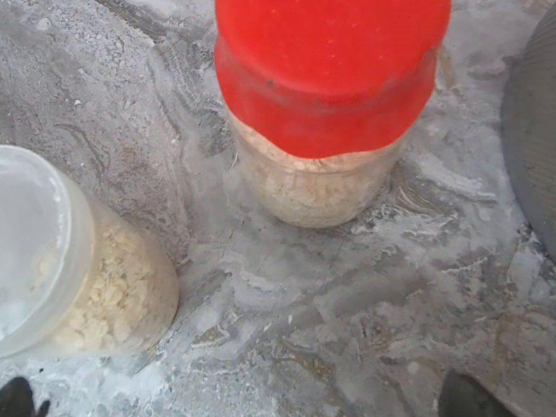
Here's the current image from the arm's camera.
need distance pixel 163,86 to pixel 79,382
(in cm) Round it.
I'd say 16 cm.

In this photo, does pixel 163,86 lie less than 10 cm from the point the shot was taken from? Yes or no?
No.

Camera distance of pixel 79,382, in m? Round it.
The depth is 0.22 m.

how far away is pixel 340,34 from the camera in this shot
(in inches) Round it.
I'd say 4 in.

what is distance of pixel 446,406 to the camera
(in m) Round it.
The depth is 0.10 m.

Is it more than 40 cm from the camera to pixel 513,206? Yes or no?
No.

